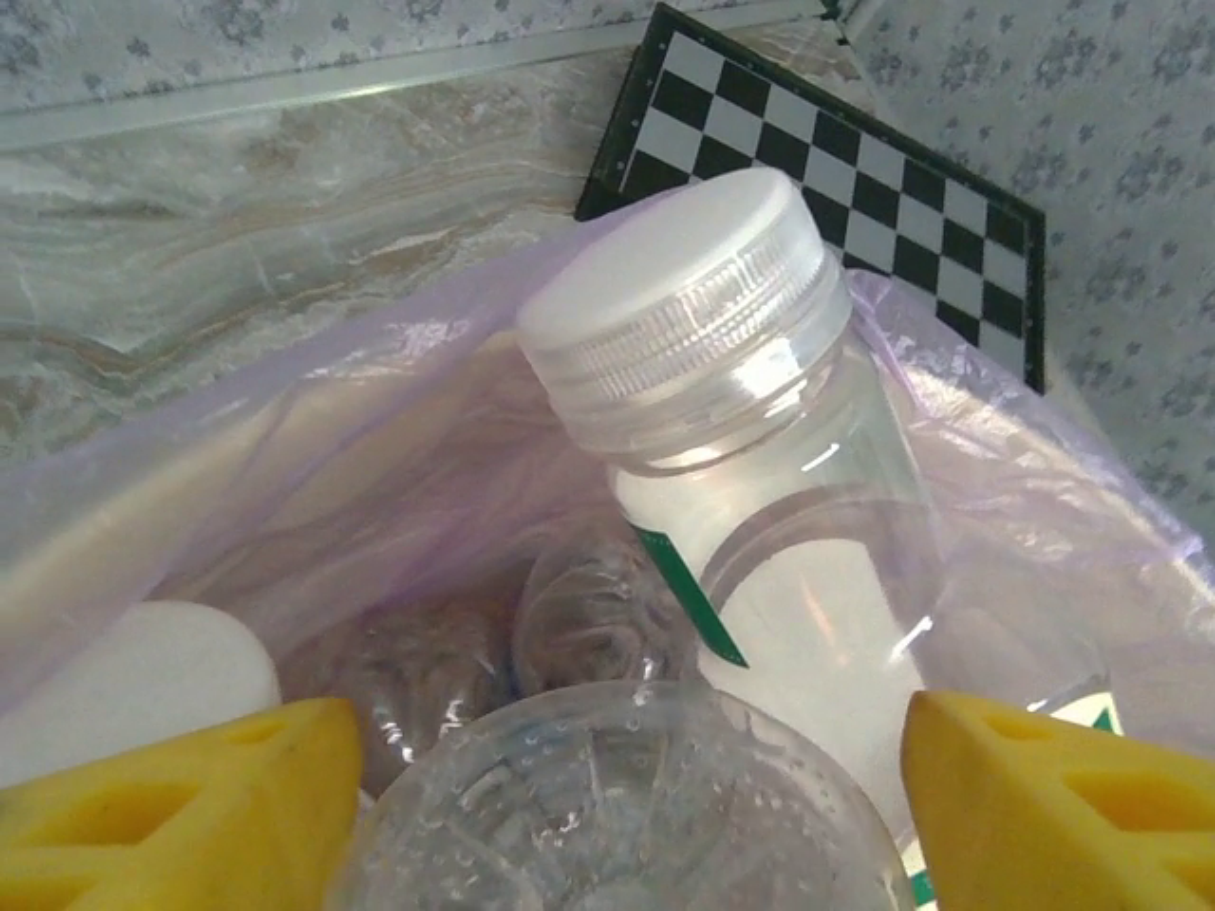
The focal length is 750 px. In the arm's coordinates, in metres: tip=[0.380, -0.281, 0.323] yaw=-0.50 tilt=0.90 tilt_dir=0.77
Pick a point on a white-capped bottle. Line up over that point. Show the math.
White-capped bottle: pixel (760, 494)
Where the gripper would land: (412, 760)
Offset right in the picture ≈ 0.023 m
Offset up in the picture ≈ 0.035 m
Picture right, in the arm's axes = (cos(yaw), sin(yaw)) = (cos(-0.50), sin(-0.50)) = (0.878, -0.479)
Picture up, in the arm's axes = (-sin(yaw), cos(yaw)) = (0.479, 0.878)
Move = offset right × picture right + offset up × picture up = 0.023 × (0.878, -0.479) + 0.035 × (0.479, 0.878) = (0.037, 0.020) m
New position = tip + move = (0.380, -0.281) + (0.037, 0.020) = (0.417, -0.261) m
Distance to move = √(0.037² + 0.020²) = 0.042 m
Lined up before the move (within 0.02 m)? 0.042 ≥ 0.02, so no
